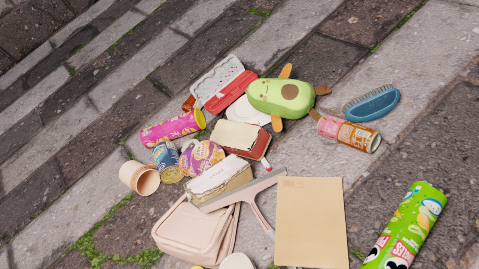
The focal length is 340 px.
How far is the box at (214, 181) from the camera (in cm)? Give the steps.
Edges: (186, 195), (249, 163)
Real size parallel to the image plane ≈ 17.9 cm
Size in the image = √((249 − 186)² + (195 − 163)²) = 71 px
Depth = focal length × real size / size in the image = 340 × 17.9 / 71 = 85.7 cm
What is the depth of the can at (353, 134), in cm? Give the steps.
Edges: (317, 122), (379, 144)
Real size parallel to the image plane ≈ 16.1 cm
Size in the image = √((379 − 317)² + (144 − 122)²) = 66 px
Depth = focal length × real size / size in the image = 340 × 16.1 / 66 = 82.9 cm
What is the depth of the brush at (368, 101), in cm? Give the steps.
Edges: (346, 118), (399, 92)
Real size parallel to the image plane ≈ 15.0 cm
Size in the image = √((399 − 346)² + (118 − 92)²) = 59 px
Depth = focal length × real size / size in the image = 340 × 15.0 / 59 = 86.4 cm
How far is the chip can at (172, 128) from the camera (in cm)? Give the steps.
Edges: (140, 140), (204, 116)
Real size parallel to the image plane ≈ 22.2 cm
Size in the image = √((204 − 140)² + (140 − 116)²) = 68 px
Depth = focal length × real size / size in the image = 340 × 22.2 / 68 = 111.0 cm
